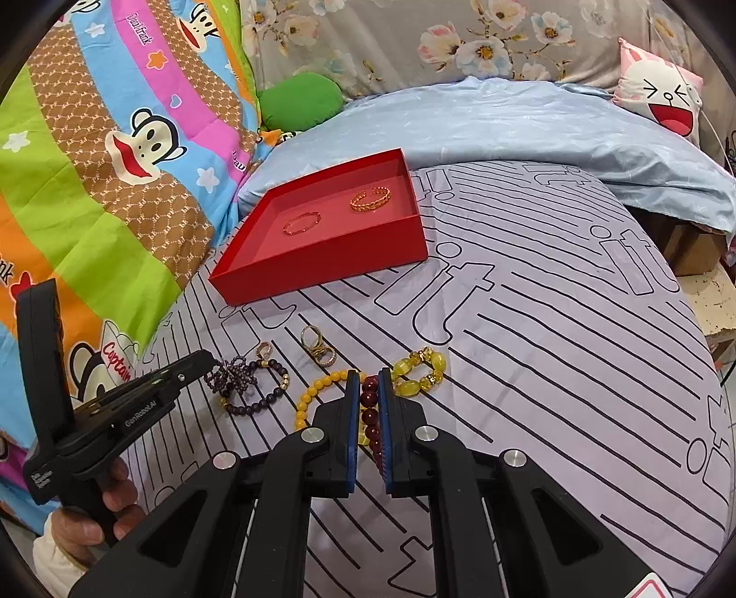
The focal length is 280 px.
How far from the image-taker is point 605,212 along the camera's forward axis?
0.242 m

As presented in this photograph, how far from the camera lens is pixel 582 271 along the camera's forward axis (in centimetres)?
20.0

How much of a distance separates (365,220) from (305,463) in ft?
1.093

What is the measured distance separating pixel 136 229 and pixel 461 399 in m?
0.539

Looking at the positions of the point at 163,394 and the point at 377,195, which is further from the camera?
the point at 377,195

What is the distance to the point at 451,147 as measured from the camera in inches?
15.76

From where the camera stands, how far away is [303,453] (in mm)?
65

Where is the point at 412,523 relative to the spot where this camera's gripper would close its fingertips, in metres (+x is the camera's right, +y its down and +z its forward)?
(0.024, 0.087, 0.000)

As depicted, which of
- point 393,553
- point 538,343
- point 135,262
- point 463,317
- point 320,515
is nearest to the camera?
point 393,553

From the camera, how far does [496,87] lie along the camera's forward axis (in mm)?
715

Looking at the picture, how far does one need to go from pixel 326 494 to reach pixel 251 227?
0.404m

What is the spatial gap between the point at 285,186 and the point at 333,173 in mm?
87

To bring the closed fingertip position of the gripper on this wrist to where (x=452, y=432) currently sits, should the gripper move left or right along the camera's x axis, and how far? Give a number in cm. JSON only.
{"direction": "right", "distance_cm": 5.0}

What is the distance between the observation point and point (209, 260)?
44.9 cm

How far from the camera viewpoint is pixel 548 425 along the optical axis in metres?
0.139

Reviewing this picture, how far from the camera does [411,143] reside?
0.448 m

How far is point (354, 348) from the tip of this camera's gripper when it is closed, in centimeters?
10.0

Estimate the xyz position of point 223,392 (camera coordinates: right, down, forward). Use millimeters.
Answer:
(-137, 78, 234)

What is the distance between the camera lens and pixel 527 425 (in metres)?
0.145

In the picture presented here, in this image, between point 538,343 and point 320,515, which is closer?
point 320,515

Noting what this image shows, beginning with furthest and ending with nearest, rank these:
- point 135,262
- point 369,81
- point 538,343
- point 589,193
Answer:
point 369,81 > point 135,262 > point 589,193 > point 538,343

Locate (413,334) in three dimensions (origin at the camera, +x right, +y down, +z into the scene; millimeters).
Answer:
(34, 19, 220)

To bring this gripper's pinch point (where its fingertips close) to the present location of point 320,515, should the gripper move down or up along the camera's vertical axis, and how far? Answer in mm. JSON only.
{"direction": "down", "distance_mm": 95}

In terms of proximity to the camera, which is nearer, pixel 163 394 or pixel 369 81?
pixel 163 394

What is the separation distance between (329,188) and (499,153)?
0.951 feet

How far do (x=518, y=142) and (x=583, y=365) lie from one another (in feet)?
1.283

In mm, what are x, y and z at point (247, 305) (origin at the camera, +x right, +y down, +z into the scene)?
(-144, -5, 317)
